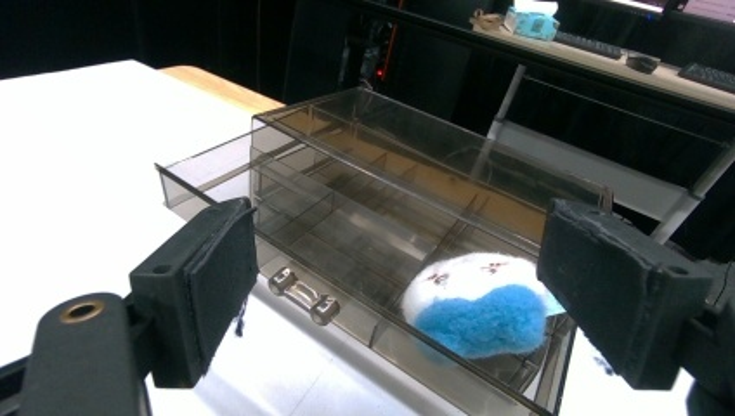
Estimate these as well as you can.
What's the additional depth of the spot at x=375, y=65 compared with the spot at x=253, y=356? about 172.1 centimetres
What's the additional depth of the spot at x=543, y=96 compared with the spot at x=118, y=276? about 128.3 centimetres
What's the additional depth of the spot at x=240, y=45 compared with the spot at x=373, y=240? about 116.0 centimetres
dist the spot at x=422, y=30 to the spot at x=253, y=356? about 104.3 centimetres
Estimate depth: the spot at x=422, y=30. about 105.6 centimetres
